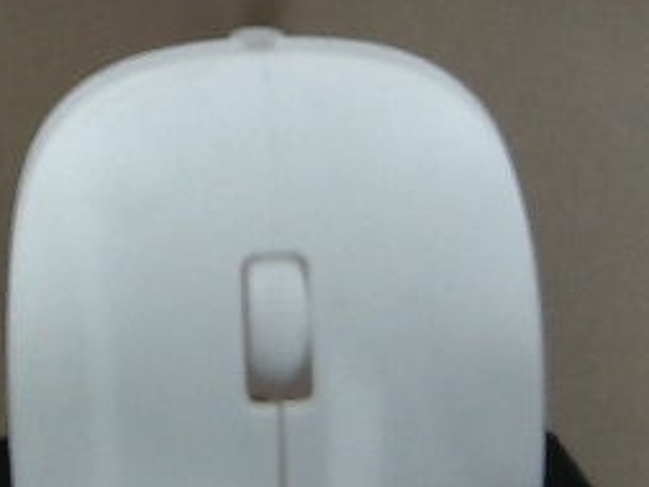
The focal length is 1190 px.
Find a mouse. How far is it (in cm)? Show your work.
Position in the image: (278, 316)
Edge pixels: (8, 354), (539, 354)
Span in pixels = 539 - 8 = 531 px
Real span ≈ 5.8 cm
Distance = focal length · real span / span in pixels = 1190 · 5.8 / 531 = 13.0 cm
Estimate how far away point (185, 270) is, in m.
0.125
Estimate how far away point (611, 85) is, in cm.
16.7
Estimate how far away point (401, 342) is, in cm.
12.8
